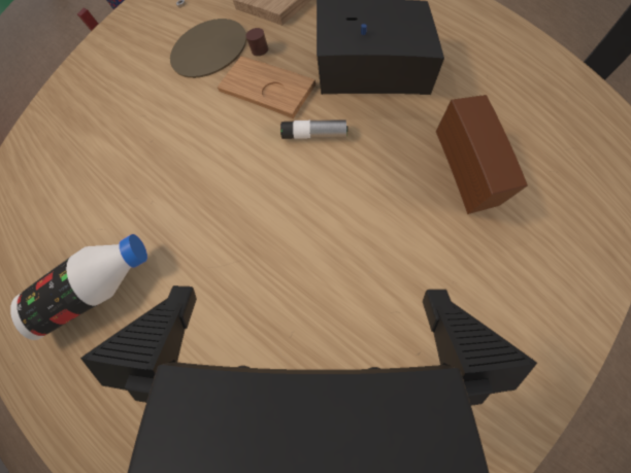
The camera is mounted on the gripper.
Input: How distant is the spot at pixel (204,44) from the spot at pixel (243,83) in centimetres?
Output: 10
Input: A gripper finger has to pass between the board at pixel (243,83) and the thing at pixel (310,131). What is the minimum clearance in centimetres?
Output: 1
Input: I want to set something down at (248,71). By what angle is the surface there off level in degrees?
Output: 0
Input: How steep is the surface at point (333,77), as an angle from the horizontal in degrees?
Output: 90
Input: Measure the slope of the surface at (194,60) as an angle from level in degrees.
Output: 0
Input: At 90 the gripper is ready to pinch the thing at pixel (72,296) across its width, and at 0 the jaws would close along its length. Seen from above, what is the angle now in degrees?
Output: 26
